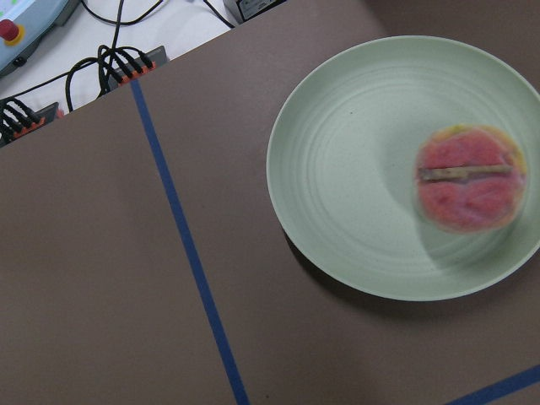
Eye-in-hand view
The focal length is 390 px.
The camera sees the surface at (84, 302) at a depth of 0.37m.
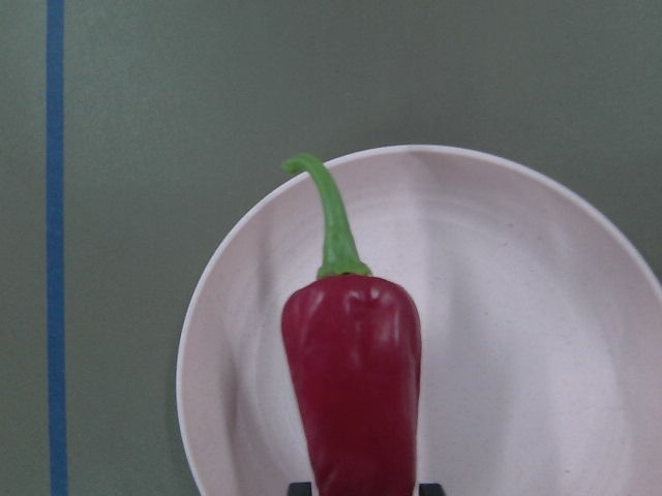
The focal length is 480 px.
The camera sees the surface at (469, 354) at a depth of 0.20m.
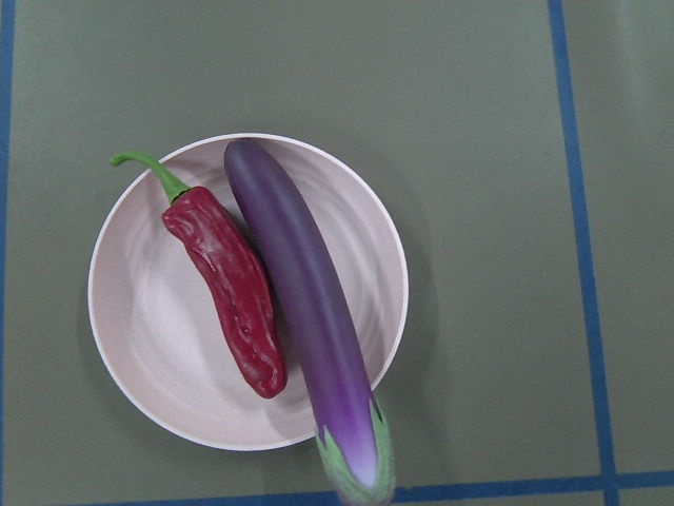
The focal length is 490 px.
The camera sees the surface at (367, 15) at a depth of 0.36m.
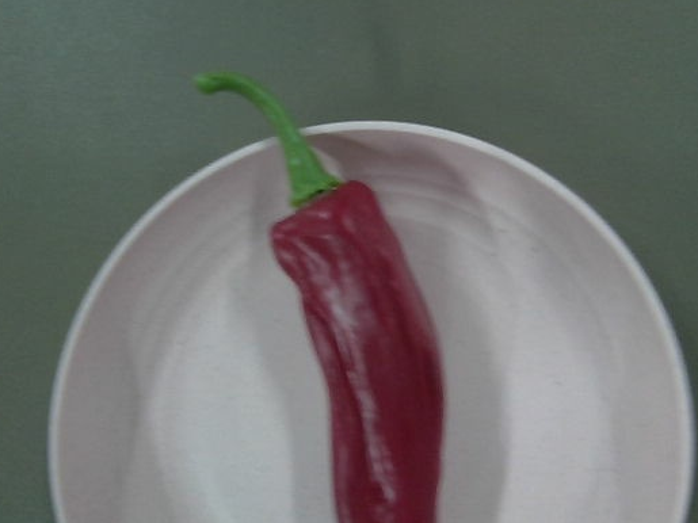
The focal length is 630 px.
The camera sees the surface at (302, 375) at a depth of 0.22m.
